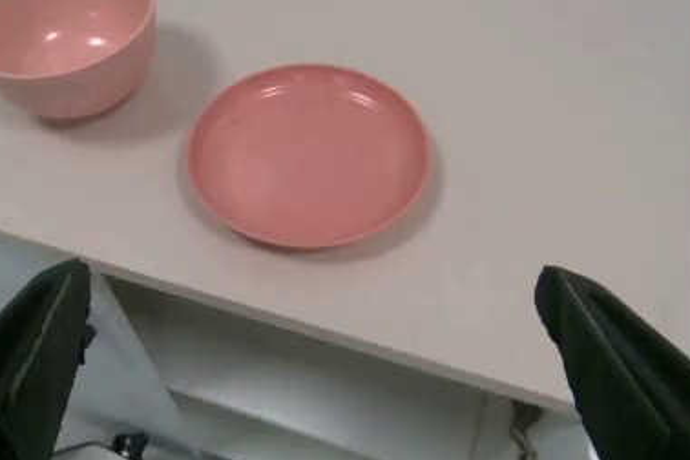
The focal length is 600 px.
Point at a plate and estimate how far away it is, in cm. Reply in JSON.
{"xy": [309, 152], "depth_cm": 44.9}
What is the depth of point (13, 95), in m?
0.403
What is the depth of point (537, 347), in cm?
37.0
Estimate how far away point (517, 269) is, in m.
0.397
